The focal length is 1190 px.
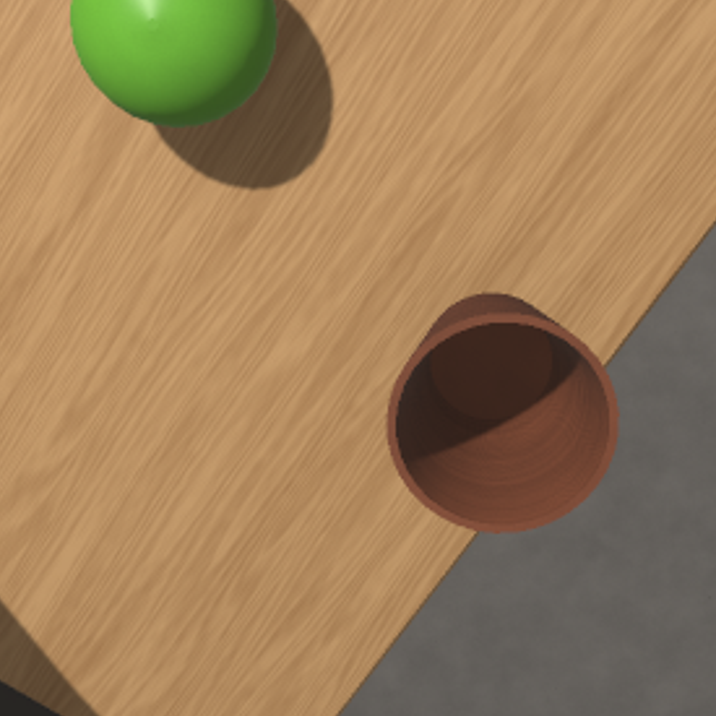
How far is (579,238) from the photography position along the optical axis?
0.443 metres

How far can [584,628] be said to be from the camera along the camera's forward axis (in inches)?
56.91

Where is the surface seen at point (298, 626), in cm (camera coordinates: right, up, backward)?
(-2.4, -11.1, -49.4)

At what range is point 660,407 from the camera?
1.363m

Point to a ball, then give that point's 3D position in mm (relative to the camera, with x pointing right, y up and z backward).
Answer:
(173, 22), at (-56, 102, -366)

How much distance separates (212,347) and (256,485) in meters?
0.059

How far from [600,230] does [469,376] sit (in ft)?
0.242

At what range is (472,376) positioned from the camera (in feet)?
1.495

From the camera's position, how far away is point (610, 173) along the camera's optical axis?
0.436 meters

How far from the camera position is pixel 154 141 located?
17.44 inches

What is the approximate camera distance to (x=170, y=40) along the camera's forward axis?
36.8 centimetres

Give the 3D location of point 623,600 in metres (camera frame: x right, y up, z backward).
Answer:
(0.324, -0.295, -1.432)

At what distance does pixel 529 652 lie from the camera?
1458 millimetres

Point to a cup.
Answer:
[501, 417]
